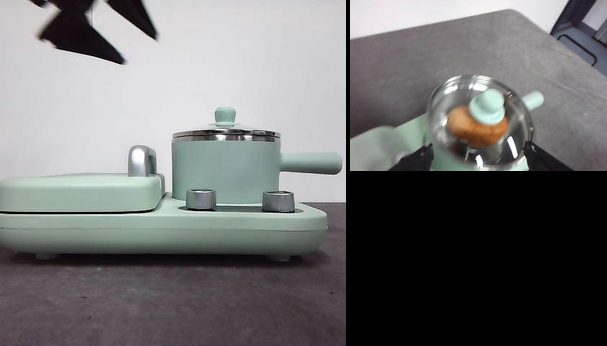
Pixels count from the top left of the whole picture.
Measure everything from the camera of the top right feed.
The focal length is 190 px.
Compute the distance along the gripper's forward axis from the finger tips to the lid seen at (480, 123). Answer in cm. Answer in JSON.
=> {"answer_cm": 13.9}
